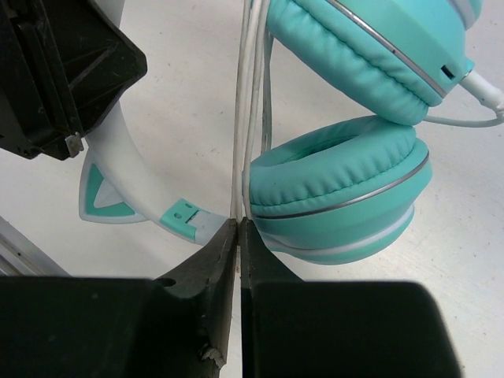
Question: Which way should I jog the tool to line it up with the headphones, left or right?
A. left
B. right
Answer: B

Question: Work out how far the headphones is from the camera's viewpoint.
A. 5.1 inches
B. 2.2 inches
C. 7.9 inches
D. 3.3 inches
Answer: A

